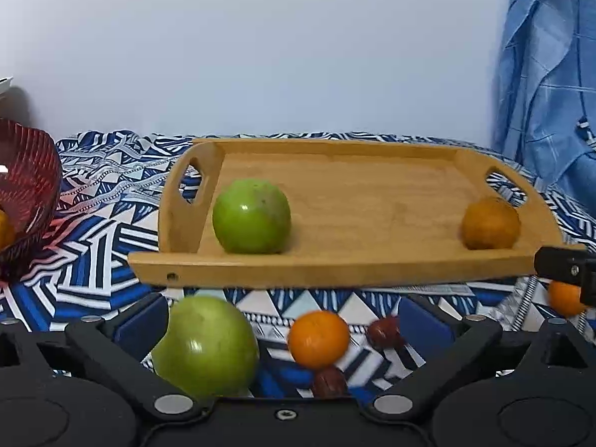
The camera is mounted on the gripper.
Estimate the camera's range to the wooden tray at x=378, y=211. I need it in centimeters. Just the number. 34.2
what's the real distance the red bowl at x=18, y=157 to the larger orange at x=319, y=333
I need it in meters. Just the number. 0.358
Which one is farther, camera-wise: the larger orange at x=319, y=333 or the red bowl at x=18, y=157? red bowl
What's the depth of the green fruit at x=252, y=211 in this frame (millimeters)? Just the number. 246
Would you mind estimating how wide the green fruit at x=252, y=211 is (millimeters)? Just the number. 54
